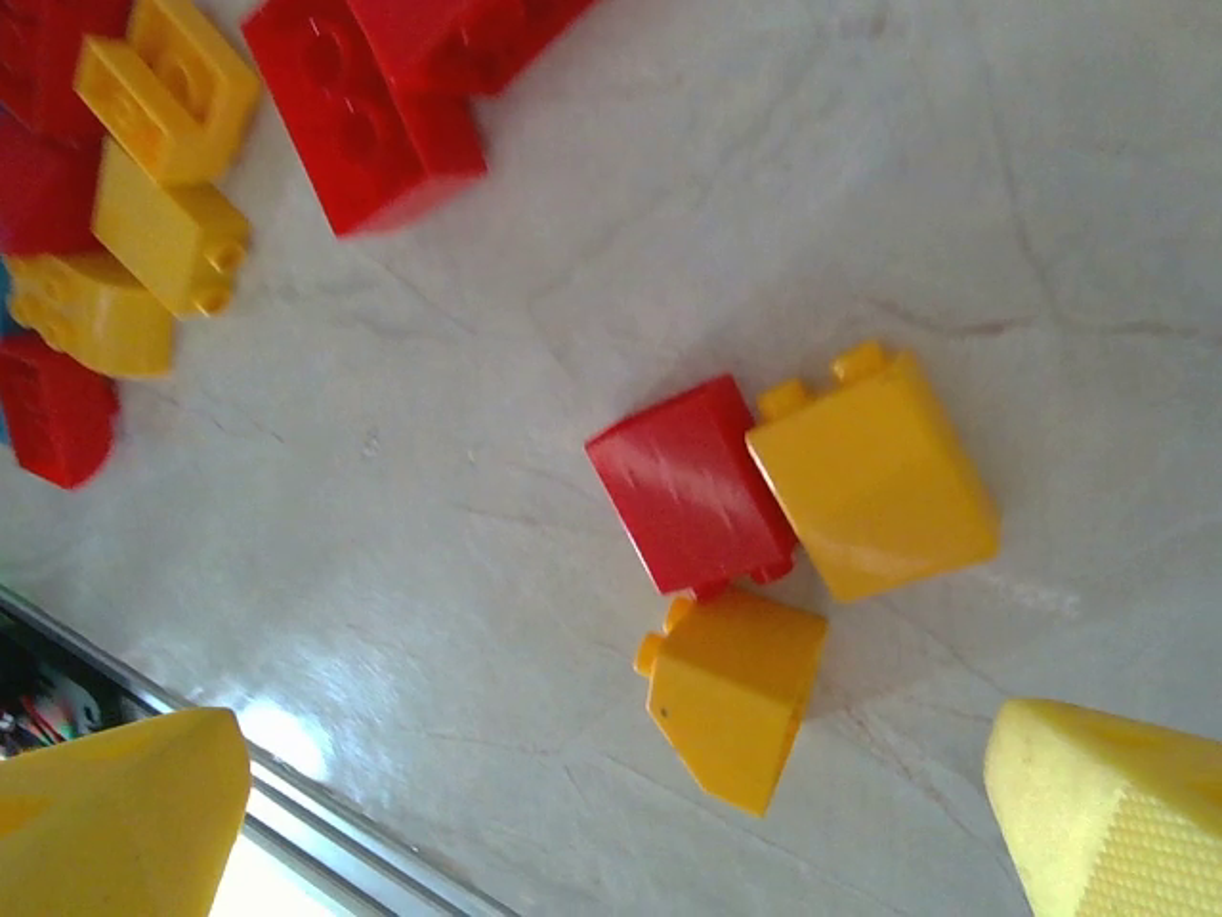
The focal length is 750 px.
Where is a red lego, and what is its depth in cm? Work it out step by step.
Location: (684, 486)
Edges: (657, 406), (733, 577)
Size in the image = √((733 − 657)² + (577 − 406)²) = 187 px
Real size ≈ 3.9 cm
Depth = focal length × real size ÷ size in the image = 750 × 3.9 ÷ 187 = 15.6 cm
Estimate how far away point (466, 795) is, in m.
0.25
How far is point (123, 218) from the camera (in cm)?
20.7
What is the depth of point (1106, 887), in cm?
7.3
